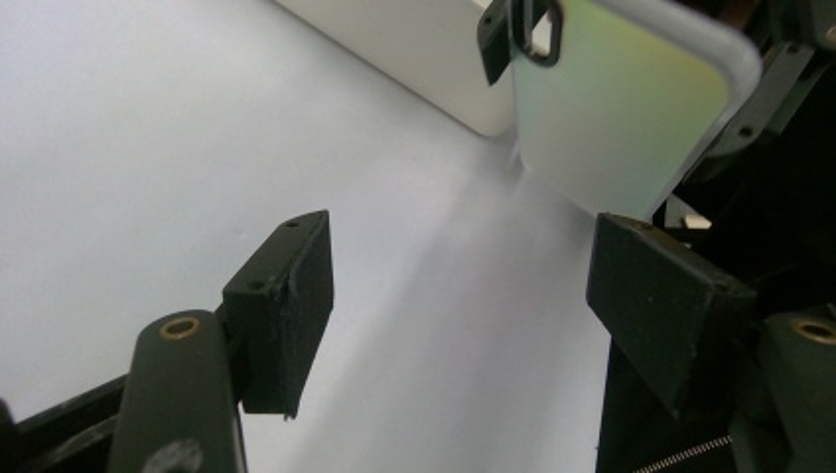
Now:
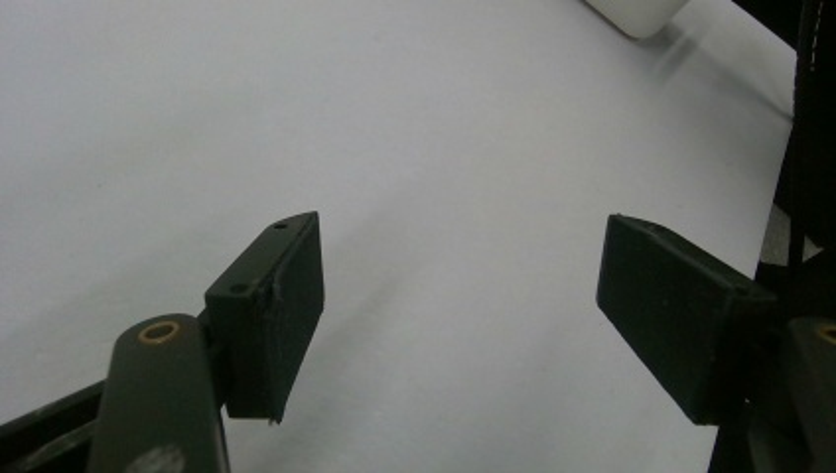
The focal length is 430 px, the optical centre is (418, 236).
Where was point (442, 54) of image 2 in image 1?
hidden
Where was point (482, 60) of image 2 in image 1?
[345, 216]
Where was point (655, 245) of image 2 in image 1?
on the gripper
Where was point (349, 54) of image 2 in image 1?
[209, 260]
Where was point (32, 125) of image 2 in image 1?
out of view
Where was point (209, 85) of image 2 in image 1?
[62, 359]
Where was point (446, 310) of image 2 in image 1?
out of view
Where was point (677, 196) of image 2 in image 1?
[538, 301]
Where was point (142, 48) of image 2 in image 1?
out of view
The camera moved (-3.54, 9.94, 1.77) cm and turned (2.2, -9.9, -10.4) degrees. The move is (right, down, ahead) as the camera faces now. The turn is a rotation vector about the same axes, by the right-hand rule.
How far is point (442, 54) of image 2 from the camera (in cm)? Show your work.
Same point in image 1: hidden, so can't triangulate
Estimated depth ≈ 24.7 cm
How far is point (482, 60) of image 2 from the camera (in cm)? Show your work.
Same point in image 1: (345, 216)
Lens distortion: small
Corrected for the turn = (345, 216) rotated by (-2.2, 9.9, 10.4) degrees = (423, 227)
Parallax in y = 227 - 60 = 167 px
Pixels from centre = 227 - 236 = -9 px
Depth = (focal length × move down - pixels from centre × move ahead) / parallax = (430 × 9.94 - (-9) × 1.77) / 167 = (4274.2 - (-15.93)) / 167 = 4290.13 / 167 = 25.7 cm
